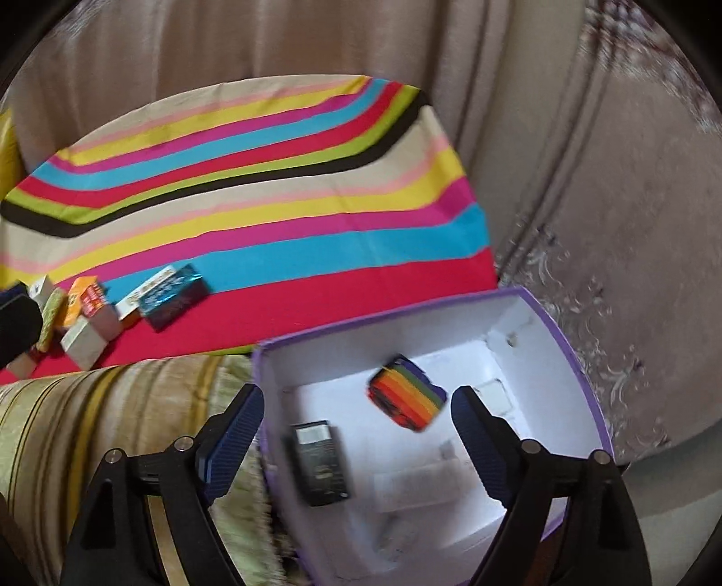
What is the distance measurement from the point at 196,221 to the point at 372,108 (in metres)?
0.384

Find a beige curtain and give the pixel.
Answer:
[271,45]

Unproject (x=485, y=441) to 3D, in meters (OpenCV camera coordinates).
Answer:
(0.042, 0.043, 0.076)

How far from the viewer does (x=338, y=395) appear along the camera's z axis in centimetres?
30.6

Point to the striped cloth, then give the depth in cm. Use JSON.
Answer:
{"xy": [271, 189], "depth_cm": 37.7}

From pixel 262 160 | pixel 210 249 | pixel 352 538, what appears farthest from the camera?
pixel 262 160

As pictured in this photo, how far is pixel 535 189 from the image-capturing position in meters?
0.724

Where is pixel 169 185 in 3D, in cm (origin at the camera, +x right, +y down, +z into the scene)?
(-34.4, -23.2, 38.9)

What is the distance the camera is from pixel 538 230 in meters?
0.777

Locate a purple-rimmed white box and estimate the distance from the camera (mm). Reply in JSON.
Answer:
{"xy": [564, 352], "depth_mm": 245}

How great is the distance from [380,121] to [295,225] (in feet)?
0.923

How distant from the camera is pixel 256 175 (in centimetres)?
40.7

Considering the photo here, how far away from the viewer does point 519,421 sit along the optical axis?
301 millimetres

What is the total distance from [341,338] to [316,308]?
36mm

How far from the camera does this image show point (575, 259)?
2.261ft

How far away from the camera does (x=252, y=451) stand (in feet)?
0.522

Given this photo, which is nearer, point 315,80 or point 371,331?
point 371,331

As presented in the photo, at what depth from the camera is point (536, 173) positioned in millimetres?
687

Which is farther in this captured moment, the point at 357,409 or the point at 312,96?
the point at 312,96

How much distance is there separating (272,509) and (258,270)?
0.729ft
